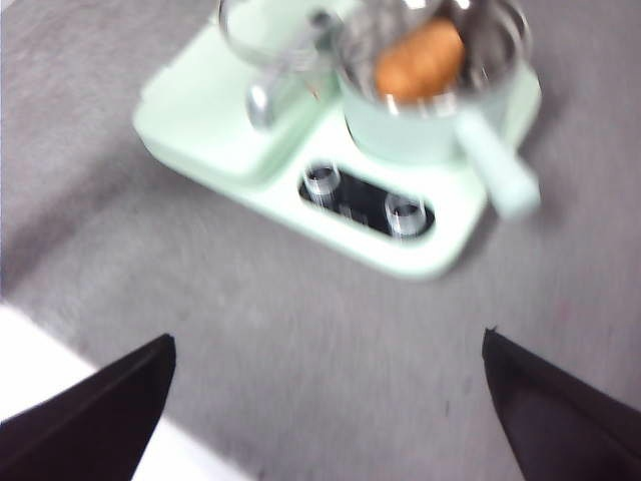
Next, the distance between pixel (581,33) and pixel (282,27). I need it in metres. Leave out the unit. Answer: 0.347
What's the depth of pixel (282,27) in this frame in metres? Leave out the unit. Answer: 0.481
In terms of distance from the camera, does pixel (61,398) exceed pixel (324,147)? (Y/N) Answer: N
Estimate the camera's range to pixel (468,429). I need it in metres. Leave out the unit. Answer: 0.362
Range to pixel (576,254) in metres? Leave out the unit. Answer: 0.414
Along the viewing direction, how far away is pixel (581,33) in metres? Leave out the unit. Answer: 0.529
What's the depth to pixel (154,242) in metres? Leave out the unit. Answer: 0.492
